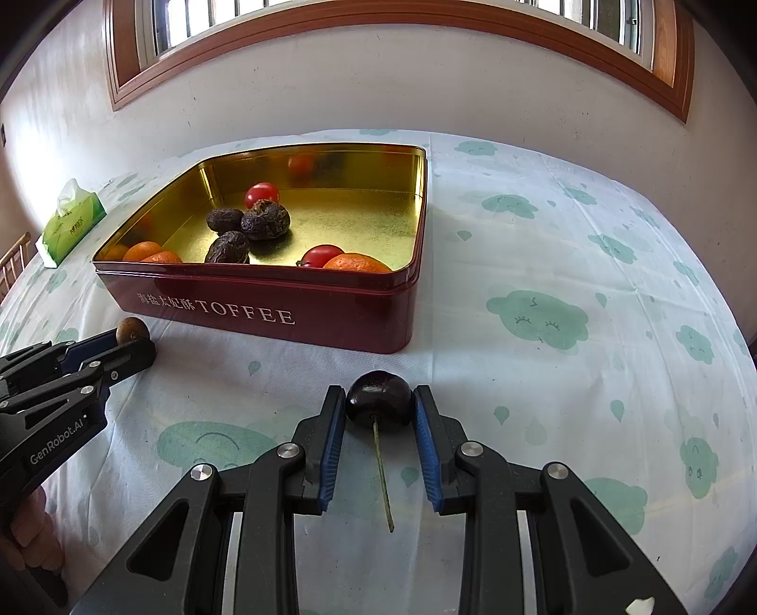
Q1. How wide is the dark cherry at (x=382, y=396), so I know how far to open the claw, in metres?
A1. 0.026 metres.

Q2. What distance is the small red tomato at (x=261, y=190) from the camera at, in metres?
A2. 0.219 metres.

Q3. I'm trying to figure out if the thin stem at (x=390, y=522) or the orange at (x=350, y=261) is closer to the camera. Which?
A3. The thin stem.

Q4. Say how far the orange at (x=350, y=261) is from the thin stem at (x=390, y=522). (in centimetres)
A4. 11.1 centimetres.

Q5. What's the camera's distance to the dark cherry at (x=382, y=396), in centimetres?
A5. 10.9 centimetres.

